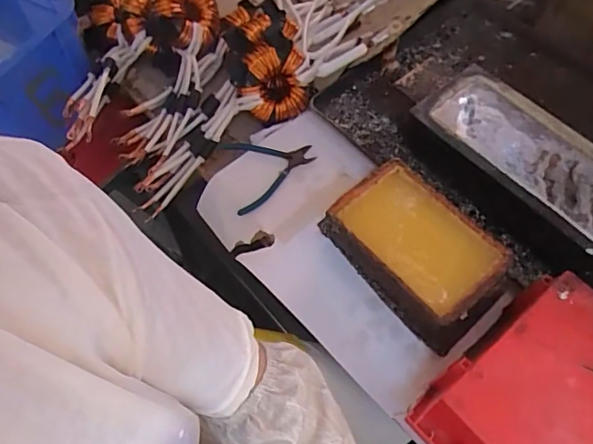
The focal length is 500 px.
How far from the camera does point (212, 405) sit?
1.105 feet

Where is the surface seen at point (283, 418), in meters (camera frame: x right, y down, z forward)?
(-0.009, 0.141, 0.358)

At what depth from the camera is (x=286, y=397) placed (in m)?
0.367

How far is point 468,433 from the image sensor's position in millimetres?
476

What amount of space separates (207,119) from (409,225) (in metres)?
0.353

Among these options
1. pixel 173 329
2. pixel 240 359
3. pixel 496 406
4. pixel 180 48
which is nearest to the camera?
pixel 173 329

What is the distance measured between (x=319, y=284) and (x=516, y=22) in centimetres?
62.3

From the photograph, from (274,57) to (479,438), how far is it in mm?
547

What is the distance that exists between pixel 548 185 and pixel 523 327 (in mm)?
210

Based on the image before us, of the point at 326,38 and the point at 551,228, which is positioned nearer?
the point at 551,228

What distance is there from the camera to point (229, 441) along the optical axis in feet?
1.202

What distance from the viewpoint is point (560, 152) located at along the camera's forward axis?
654 millimetres

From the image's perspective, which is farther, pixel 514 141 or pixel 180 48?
pixel 180 48

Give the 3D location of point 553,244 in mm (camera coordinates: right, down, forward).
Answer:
(318, 27, 625)

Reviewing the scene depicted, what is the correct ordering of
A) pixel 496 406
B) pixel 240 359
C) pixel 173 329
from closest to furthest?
pixel 173 329 → pixel 240 359 → pixel 496 406

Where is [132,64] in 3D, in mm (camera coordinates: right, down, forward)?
(-283, -271, 849)

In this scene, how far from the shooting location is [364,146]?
0.753 metres

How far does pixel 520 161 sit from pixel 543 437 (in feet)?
1.103

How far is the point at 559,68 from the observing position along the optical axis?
836 millimetres

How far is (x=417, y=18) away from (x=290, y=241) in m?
0.451

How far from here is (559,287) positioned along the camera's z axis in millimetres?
540

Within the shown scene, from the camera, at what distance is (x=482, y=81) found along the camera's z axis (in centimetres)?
70.7

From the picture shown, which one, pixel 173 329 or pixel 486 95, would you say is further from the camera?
pixel 486 95
